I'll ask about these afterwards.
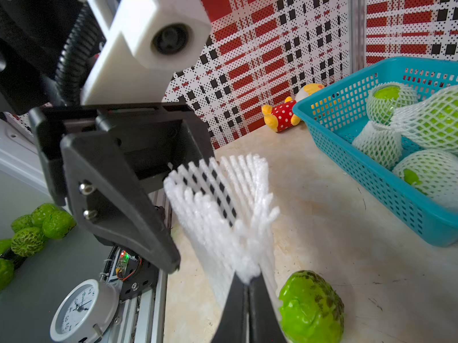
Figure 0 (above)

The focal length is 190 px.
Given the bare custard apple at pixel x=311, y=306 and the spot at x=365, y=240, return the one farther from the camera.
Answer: the spot at x=365, y=240
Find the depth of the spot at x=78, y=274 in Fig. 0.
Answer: approx. 0.468 m
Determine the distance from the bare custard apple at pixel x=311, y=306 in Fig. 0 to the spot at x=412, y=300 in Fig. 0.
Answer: approx. 0.128 m
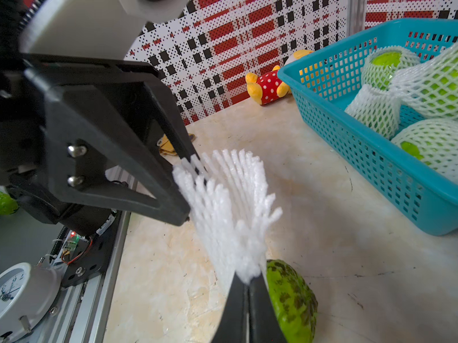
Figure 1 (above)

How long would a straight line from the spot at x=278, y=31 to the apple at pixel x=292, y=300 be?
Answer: approx. 0.625 m
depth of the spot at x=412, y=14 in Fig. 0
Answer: approx. 0.444 m
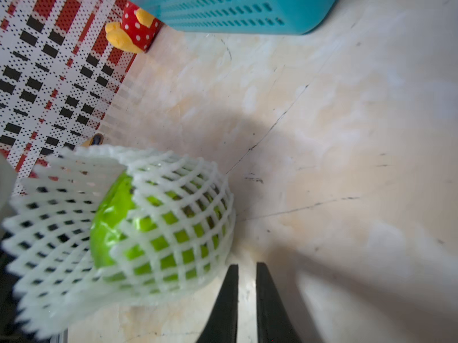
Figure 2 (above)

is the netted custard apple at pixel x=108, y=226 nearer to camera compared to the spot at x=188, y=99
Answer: yes
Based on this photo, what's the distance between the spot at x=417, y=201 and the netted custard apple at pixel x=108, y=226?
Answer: approx. 0.131 m
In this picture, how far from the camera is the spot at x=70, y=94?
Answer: approx. 0.509 m
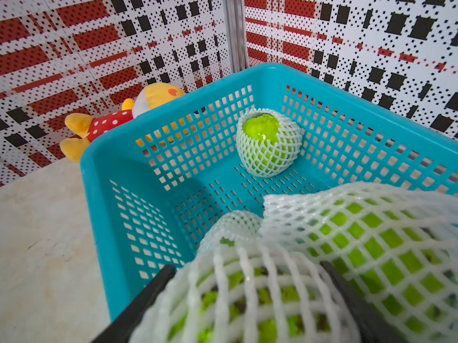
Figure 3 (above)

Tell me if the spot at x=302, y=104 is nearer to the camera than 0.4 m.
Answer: yes
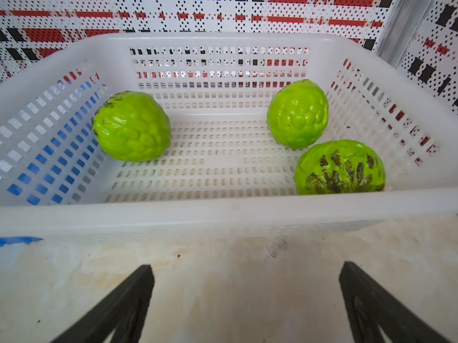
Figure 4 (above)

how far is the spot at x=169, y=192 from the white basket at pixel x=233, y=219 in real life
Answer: approx. 0.145 m
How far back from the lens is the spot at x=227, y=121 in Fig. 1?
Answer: approx. 0.518 m
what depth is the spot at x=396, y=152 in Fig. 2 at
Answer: approx. 0.079 m
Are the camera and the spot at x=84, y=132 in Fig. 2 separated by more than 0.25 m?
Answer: yes
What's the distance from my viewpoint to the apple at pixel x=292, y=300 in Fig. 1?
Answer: approx. 0.146 m
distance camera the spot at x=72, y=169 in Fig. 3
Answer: approx. 0.350 m
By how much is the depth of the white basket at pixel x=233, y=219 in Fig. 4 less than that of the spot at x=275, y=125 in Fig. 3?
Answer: 0.131 m
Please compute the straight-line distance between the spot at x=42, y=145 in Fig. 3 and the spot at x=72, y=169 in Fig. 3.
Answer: approx. 0.113 m
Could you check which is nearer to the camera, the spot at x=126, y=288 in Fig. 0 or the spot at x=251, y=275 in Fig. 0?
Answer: the spot at x=251, y=275 in Fig. 0
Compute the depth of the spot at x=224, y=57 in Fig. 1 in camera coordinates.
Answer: approx. 0.555 m
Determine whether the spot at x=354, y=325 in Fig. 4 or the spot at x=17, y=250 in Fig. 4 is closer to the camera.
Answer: the spot at x=354, y=325 in Fig. 4
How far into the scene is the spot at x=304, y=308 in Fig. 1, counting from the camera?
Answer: approx. 0.147 m
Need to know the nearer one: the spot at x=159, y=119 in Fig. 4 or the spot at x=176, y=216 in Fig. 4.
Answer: the spot at x=176, y=216 in Fig. 4
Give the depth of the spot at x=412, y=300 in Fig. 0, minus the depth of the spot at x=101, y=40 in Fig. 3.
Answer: -0.152 m
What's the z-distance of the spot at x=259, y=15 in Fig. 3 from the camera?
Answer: approx. 0.414 m
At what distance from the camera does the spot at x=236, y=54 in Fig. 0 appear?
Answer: approx. 0.570 m
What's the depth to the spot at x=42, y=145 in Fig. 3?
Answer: approx. 0.400 m
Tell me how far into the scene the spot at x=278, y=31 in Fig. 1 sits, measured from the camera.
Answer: approx. 0.544 m
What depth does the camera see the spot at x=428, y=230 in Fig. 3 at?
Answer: approx. 0.084 m
